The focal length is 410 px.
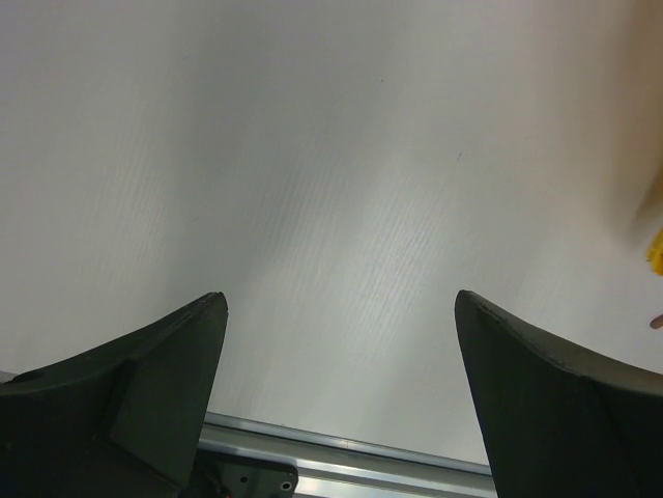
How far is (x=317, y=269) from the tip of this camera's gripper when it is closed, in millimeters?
178

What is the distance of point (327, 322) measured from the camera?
34.1cm

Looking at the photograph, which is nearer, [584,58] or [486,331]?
[486,331]

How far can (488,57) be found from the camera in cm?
30.3

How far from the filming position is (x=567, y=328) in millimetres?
390

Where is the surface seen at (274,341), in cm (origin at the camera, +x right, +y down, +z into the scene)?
(-5.2, 7.7, 33.7)

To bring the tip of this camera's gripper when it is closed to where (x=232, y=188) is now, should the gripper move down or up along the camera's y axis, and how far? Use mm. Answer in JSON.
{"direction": "up", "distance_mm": 64}

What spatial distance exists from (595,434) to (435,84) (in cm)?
28.3

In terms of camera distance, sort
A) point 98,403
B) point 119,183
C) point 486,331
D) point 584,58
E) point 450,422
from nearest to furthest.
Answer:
point 98,403 < point 486,331 < point 119,183 < point 584,58 < point 450,422

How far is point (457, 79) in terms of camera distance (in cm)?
30.4

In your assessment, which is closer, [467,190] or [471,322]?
[471,322]

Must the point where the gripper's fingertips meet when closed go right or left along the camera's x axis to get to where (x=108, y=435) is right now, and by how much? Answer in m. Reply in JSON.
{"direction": "left", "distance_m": 0.044}

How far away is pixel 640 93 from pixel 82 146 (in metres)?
0.43

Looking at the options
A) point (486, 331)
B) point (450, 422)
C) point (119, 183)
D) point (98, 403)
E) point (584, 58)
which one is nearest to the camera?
point (98, 403)

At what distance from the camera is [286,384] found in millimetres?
351

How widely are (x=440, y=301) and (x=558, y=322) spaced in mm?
128

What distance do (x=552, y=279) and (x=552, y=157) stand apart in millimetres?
112

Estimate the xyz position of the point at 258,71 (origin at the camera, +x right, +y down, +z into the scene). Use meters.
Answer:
(-0.054, -0.123, 0.278)

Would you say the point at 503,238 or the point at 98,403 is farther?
the point at 503,238

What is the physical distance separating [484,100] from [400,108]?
6.8 centimetres

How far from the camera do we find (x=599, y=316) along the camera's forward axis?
0.39 metres

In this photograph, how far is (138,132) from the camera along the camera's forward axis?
0.27 m

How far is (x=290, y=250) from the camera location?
318 millimetres

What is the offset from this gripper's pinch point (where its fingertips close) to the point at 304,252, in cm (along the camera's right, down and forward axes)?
(-2.7, -1.7, 17.1)

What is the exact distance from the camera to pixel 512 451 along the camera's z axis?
100 millimetres

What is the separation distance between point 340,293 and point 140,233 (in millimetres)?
159

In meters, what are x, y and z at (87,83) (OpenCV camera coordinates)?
(-0.163, -0.108, 0.261)
